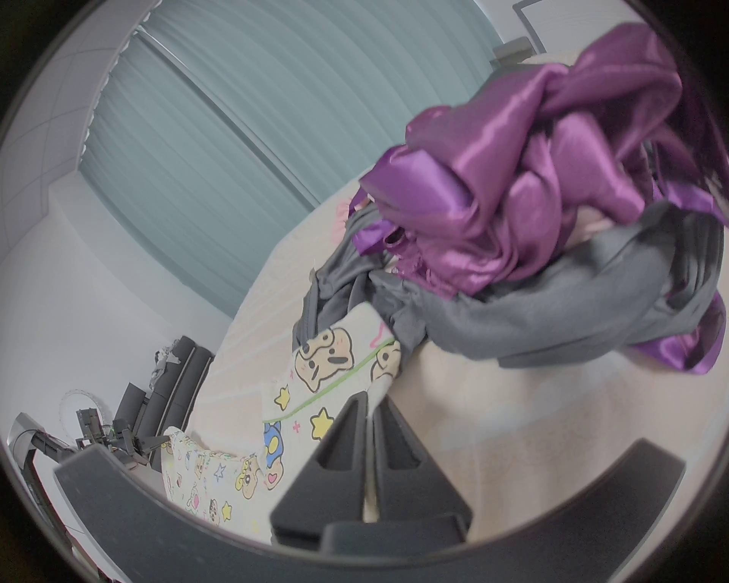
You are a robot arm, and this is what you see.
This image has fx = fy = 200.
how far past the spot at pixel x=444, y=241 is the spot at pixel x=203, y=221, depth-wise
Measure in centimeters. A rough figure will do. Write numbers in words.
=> One hundred seventeen centimetres.
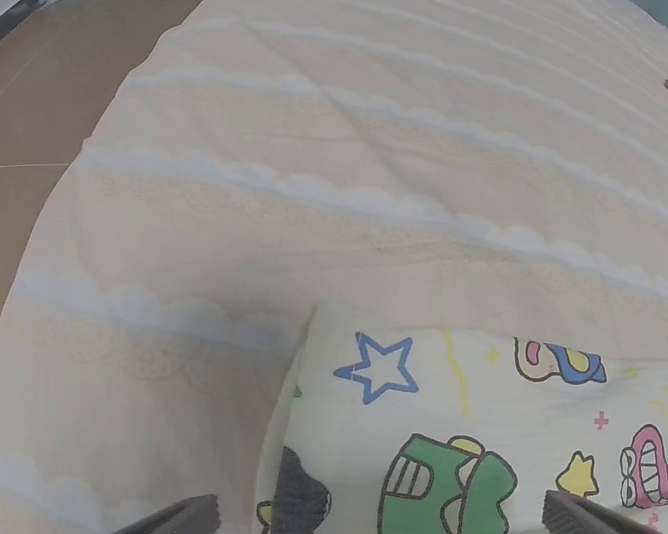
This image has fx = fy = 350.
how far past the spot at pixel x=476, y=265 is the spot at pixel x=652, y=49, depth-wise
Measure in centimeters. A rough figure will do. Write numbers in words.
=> Thirty-one centimetres.
